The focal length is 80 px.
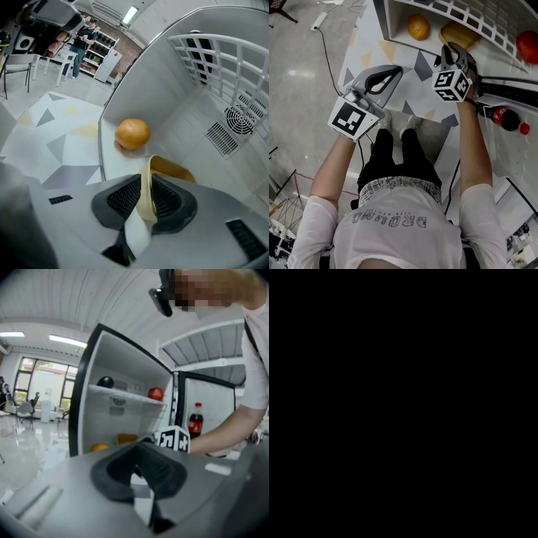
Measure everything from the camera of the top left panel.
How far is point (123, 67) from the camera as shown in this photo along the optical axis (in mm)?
3274

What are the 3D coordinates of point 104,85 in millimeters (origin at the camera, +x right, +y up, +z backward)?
(-1354, 2112, -3134)

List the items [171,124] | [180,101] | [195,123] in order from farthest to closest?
[171,124] → [180,101] → [195,123]

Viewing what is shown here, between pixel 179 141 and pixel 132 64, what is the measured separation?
0.25 meters

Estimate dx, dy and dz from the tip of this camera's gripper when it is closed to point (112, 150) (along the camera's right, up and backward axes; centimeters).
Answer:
(-5.7, 1.7, -6.1)

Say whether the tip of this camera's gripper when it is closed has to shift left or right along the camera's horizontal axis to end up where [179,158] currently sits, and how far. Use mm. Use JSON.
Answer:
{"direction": "right", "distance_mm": 129}

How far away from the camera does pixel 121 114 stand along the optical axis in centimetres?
21.1

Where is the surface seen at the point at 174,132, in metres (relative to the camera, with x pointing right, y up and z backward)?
(0.134, 0.006, -0.244)

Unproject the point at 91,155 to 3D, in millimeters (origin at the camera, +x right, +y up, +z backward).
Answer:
(-103, -50, -180)

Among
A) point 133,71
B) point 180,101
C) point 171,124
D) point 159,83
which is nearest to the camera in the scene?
point 133,71

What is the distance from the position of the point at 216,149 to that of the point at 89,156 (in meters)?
0.32

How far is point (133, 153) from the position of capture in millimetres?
192

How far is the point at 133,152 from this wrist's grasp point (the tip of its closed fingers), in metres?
0.09

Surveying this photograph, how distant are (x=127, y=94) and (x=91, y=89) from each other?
9.644 feet

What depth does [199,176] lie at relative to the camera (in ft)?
0.52

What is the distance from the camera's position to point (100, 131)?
199mm

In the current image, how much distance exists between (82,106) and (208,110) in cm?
43.6

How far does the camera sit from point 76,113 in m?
0.24

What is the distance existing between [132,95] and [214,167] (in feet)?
0.92

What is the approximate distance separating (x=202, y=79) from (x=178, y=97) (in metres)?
0.09

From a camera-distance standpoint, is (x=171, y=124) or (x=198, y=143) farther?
(x=171, y=124)

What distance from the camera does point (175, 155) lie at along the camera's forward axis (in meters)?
0.23

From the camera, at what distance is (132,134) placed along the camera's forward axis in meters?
0.16

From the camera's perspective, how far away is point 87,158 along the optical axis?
16.9 centimetres

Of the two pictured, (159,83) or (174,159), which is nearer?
(159,83)

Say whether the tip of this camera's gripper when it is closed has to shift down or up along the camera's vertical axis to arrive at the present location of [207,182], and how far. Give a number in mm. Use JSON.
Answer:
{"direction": "down", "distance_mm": 76}

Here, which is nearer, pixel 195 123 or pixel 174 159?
pixel 195 123
